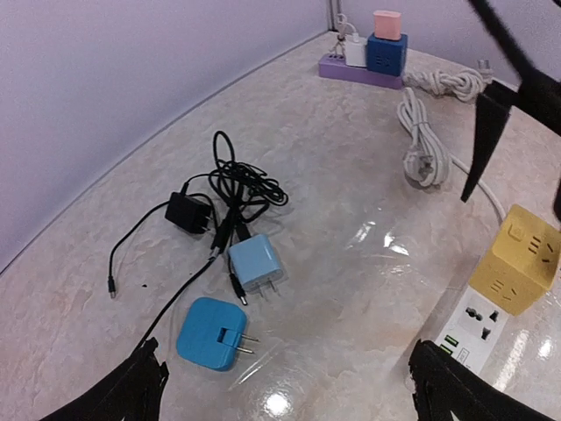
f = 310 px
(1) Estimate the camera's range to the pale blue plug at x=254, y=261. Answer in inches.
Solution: 11.5 inches
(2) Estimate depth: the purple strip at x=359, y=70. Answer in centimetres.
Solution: 49.6 centimetres
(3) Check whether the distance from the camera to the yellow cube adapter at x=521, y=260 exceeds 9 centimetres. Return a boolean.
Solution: True
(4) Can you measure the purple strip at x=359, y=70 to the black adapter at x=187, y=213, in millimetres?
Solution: 382 millimetres
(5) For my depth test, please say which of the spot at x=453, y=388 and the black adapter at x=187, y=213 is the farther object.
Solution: The black adapter at x=187, y=213
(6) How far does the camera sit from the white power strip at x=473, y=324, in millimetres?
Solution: 211 millimetres
